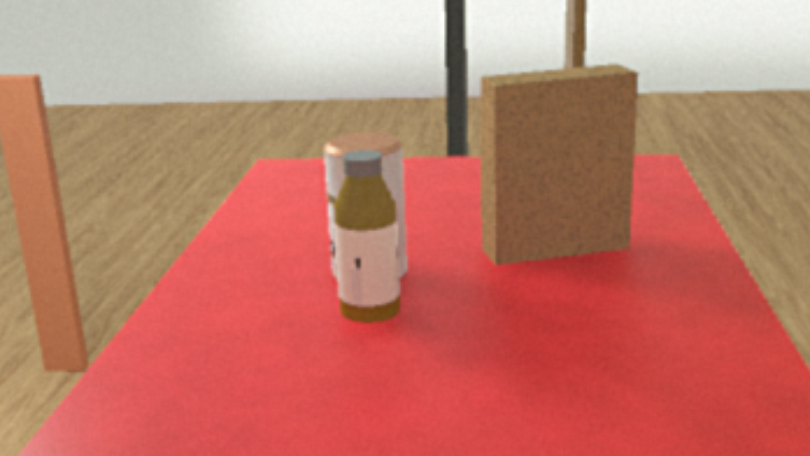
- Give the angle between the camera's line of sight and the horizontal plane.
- 21°
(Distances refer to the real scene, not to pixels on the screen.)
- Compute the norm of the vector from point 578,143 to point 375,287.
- 22.7 cm
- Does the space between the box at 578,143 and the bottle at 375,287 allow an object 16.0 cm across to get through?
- no
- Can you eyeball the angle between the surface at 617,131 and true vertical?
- 0°
